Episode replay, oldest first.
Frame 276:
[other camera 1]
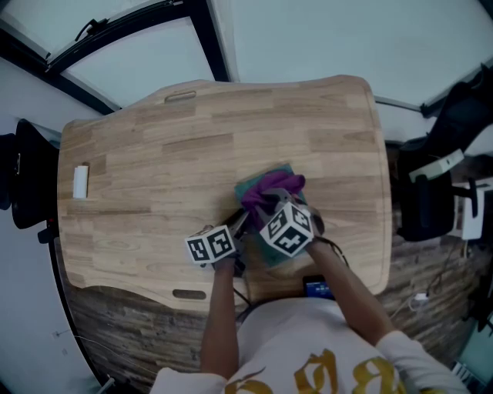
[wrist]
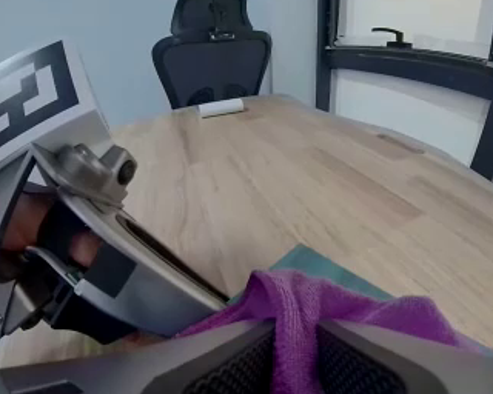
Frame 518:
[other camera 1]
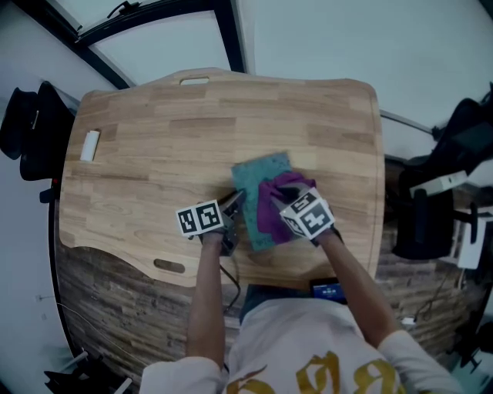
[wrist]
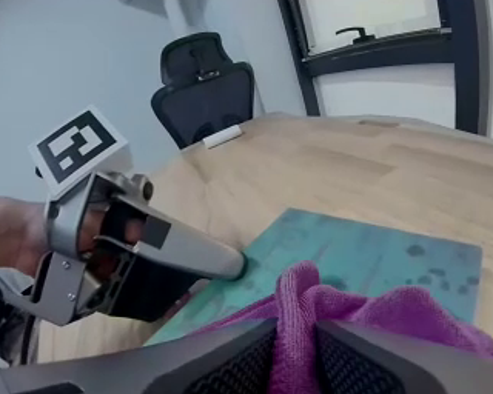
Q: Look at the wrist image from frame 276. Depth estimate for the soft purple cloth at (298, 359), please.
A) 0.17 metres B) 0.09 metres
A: B) 0.09 metres
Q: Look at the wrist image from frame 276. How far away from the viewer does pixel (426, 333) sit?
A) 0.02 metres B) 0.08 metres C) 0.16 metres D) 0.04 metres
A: B) 0.08 metres
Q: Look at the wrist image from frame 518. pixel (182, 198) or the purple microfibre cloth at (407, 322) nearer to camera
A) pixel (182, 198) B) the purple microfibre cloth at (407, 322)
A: B) the purple microfibre cloth at (407, 322)
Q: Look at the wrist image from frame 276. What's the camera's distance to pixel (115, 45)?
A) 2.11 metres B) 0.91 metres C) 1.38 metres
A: C) 1.38 metres
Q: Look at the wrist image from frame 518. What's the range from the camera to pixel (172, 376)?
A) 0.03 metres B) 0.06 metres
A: B) 0.06 metres
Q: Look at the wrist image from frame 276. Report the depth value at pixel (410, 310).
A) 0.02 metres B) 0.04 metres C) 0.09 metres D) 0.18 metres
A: C) 0.09 metres
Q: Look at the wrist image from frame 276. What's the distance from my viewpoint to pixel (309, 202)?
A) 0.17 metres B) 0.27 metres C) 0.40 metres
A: B) 0.27 metres
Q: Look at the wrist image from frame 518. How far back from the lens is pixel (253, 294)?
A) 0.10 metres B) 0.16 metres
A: B) 0.16 metres
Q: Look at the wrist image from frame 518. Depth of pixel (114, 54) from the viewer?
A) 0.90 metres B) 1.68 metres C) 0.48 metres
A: B) 1.68 metres
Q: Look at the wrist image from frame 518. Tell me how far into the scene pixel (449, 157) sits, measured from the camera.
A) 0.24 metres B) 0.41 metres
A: A) 0.24 metres
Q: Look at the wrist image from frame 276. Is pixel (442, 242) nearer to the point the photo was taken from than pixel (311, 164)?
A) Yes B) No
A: A) Yes
